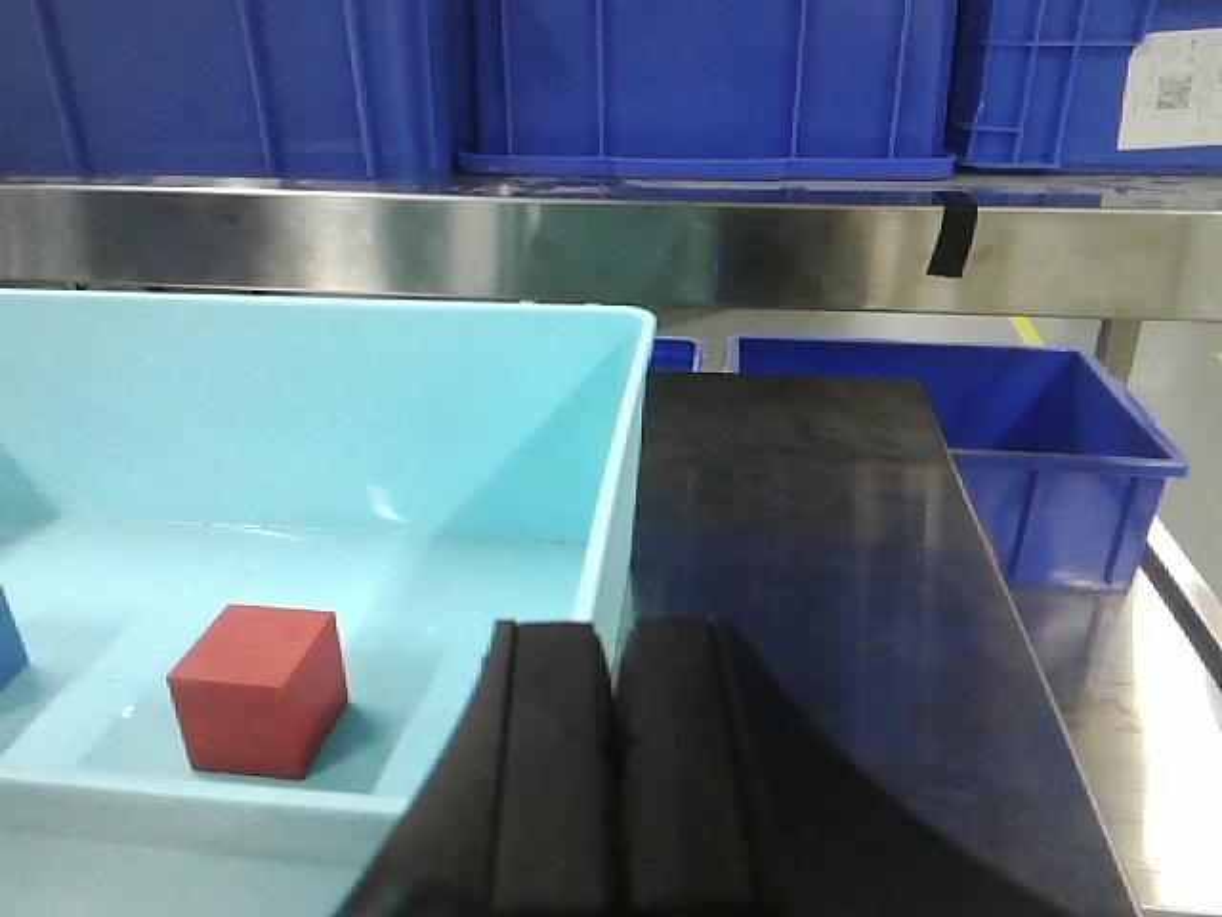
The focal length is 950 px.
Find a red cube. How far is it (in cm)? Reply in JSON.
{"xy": [258, 690], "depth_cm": 25.1}
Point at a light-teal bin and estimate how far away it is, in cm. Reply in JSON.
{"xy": [611, 518], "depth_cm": 23.3}
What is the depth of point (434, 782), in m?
0.085
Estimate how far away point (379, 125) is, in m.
0.591
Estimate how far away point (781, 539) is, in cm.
39.1
